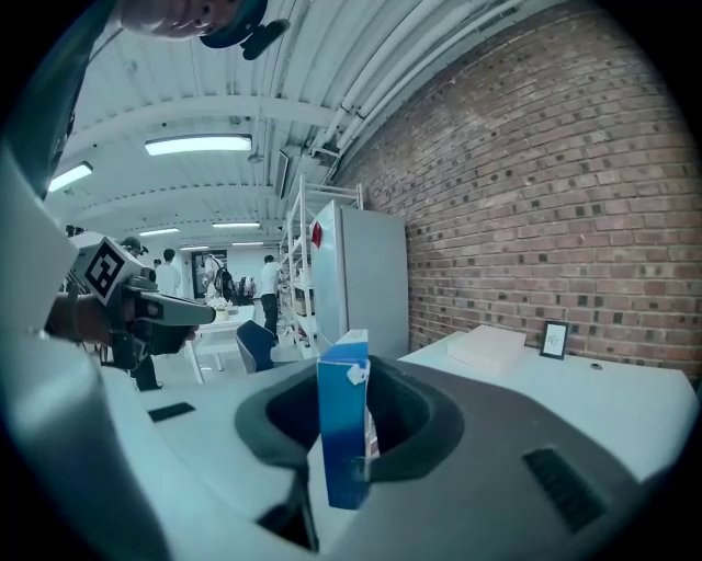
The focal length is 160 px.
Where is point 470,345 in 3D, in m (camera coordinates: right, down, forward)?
(0.487, 0.273, 0.563)

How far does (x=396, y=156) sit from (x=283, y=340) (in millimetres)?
2759

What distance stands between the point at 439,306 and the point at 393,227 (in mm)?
590

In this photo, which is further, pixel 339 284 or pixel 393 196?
pixel 393 196

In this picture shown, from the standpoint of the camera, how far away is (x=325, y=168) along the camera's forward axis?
6.401 ft

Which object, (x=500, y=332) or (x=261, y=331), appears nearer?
(x=500, y=332)

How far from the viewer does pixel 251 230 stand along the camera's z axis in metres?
3.727

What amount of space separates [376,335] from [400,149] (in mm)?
1406

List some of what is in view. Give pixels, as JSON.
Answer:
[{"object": "shelves", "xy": [295, 275]}]

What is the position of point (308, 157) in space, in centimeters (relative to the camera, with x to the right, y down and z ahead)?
(-49.9, -146.6, 170.6)

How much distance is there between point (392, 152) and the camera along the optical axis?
1180 mm

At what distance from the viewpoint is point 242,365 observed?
1.781 meters

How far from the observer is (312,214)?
1.313 meters

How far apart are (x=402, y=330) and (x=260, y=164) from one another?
290.1cm

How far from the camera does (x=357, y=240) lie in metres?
0.916

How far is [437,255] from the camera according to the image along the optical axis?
963mm

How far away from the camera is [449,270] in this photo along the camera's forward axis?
0.896 metres

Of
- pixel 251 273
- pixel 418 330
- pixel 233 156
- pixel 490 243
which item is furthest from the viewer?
pixel 251 273
